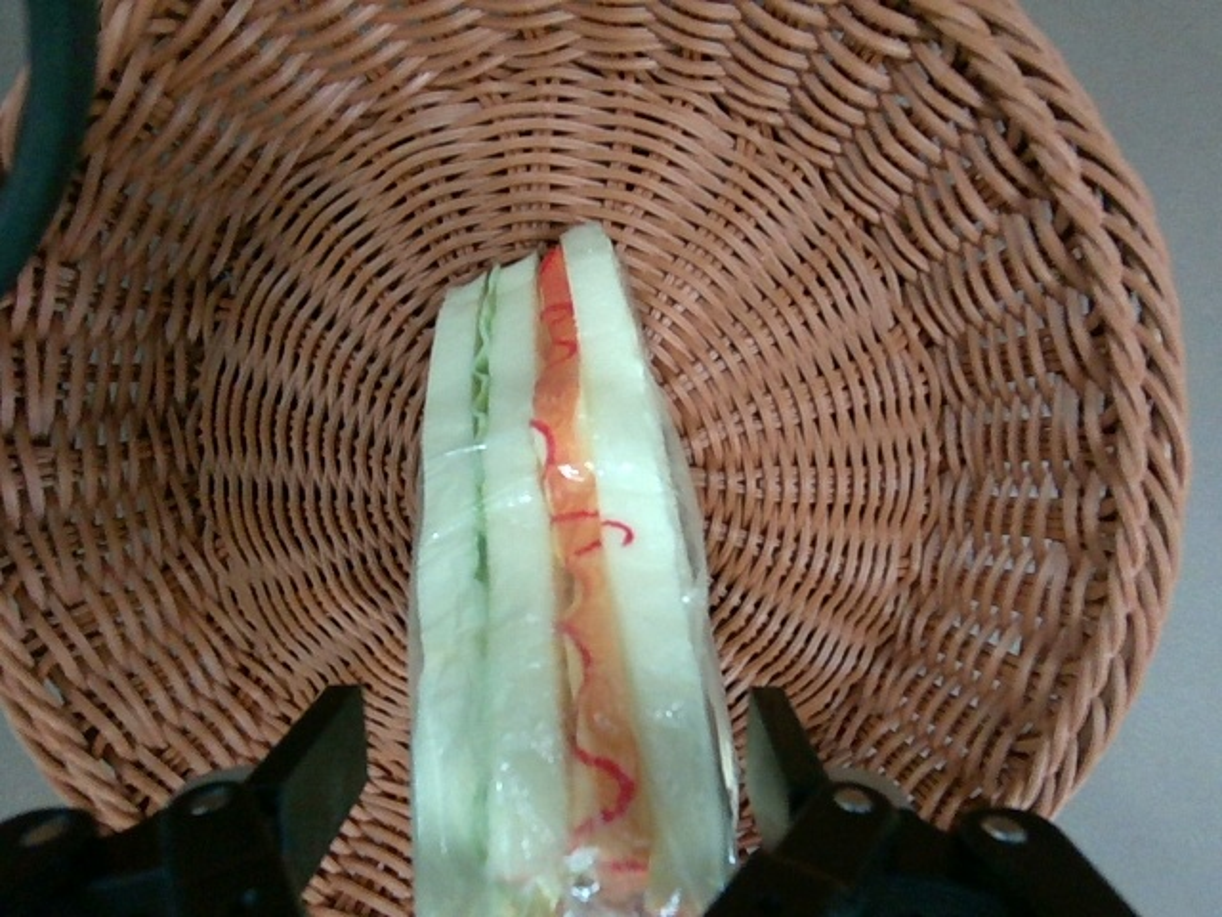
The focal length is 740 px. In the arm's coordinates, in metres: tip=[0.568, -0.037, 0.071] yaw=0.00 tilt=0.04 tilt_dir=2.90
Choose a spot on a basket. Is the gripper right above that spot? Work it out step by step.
Basket: pixel (881, 220)
Going straight down, the gripper lands at: (561, 705)
Error right in the image ≈ 0.081 m
Error up in the image ≈ 0.110 m
Image right, in the arm's axes = (cos(yaw), sin(yaw)) = (cos(0.00), sin(0.00)) = (1.000, 0.000)
Image up, in the arm's axes = (-sin(yaw), cos(yaw)) = (0.000, 1.000)
Move = error right · image right + error up · image up = 0.081 · (1.000, 0.000) + 0.110 · (0.000, 1.000) = (0.081, 0.110) m
Goal = tip + move = (0.568, -0.037) + (0.081, 0.110) = (0.649, 0.073) m
Distance to move = √(0.081² + 0.110²) = 0.137 m
Lined up (within 0.02 m)? 0.137 ≥ 0.02, so no
